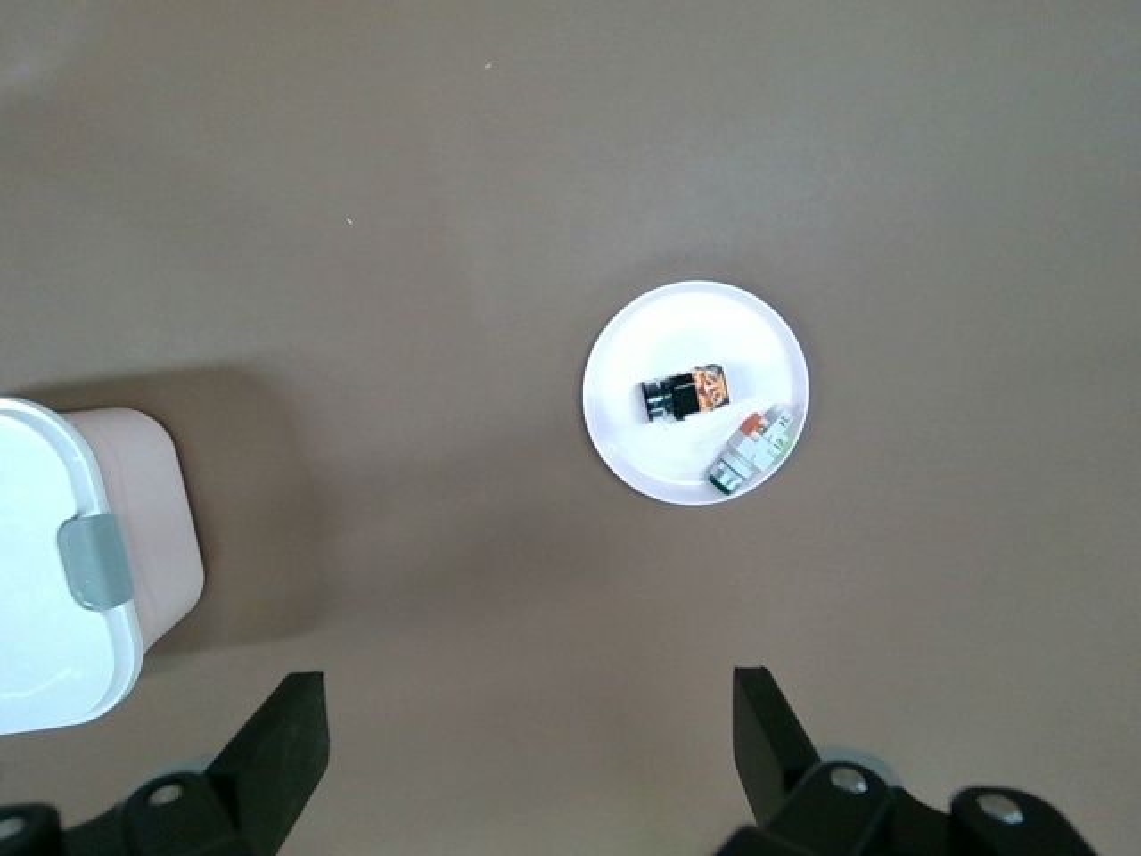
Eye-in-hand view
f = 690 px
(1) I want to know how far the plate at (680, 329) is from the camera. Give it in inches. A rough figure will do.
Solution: 22 in
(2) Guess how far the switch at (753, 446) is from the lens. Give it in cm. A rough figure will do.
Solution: 55 cm
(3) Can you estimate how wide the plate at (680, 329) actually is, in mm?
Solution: 186 mm
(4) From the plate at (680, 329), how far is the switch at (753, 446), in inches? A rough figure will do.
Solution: 4 in
